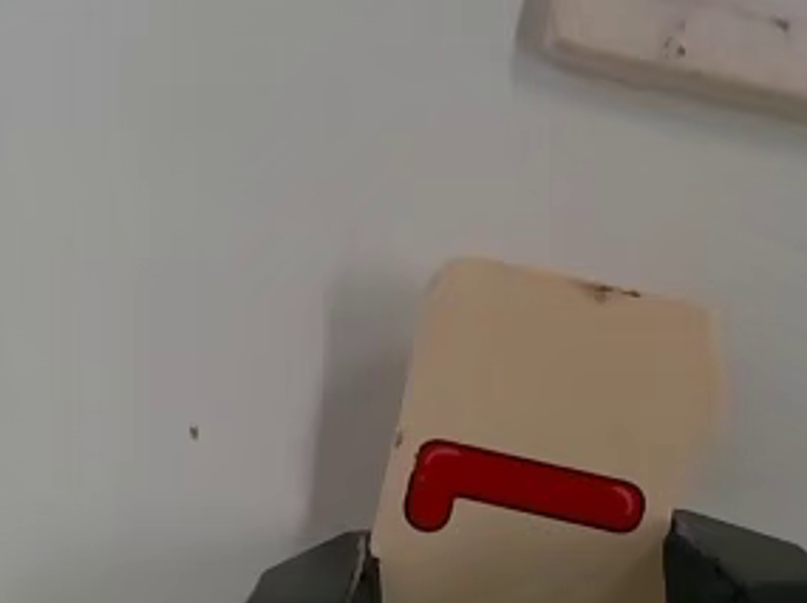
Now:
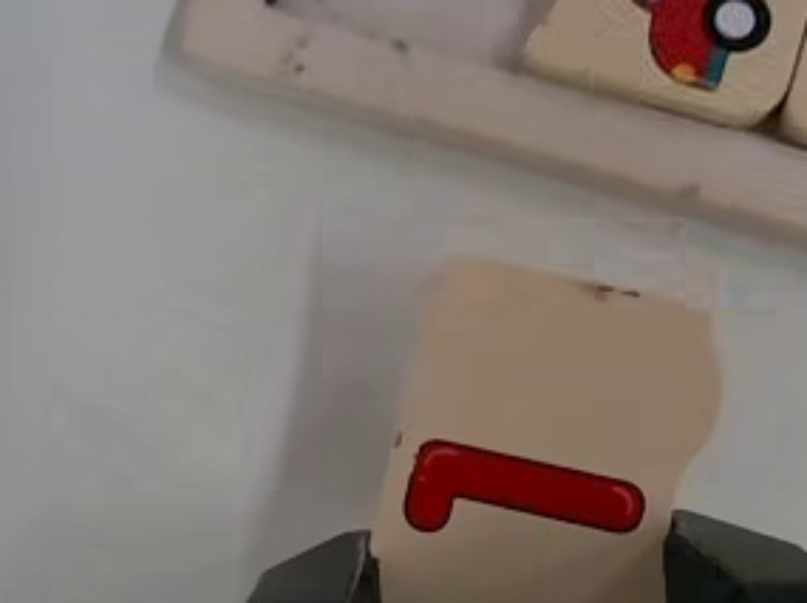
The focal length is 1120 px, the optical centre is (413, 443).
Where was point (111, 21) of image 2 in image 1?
[469, 13]
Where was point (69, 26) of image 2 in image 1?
[425, 21]
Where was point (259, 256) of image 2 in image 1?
[654, 243]
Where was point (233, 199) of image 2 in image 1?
[620, 186]
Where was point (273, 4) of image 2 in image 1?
out of view
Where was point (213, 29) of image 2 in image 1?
[581, 17]
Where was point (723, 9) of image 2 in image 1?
out of view
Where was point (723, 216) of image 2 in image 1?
out of view
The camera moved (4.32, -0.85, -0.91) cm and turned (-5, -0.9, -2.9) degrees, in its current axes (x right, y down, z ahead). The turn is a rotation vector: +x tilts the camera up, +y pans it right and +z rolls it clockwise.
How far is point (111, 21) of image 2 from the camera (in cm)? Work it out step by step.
In image 1: (469, 13)
Lens distortion: small
Corrected for the turn = (469, 13) rotated by (5, 0.9, 2.9) degrees = (514, -100)
Disparity in x = 514 - 111 = 403 px
Pixels from centre = 514 - 413 = 101 px
Depth = (focal length * move right - pixels from centre * move ahead) / disparity = (1120 * 4.32 - 101 * (-0.91)) / 403 = (4838.4 - (-91.91)) / 403 = 4930.31 / 403 = 12.2 cm
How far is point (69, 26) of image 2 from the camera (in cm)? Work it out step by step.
In image 1: (425, 21)
Lens distortion: small
Corrected for the turn = (425, 21) rotated by (5, 0.9, 2.9) degrees = (468, -93)
Disparity in x = 468 - 69 = 399 px
Pixels from centre = 468 - 413 = 55 px
Depth = (focal length * move right - pixels from centre * move ahead) / disparity = (1120 * 4.32 - 55 * (-0.91)) / 399 = (4838.4 - (-50.05)) / 399 = 4888.45 / 399 = 12.3 cm
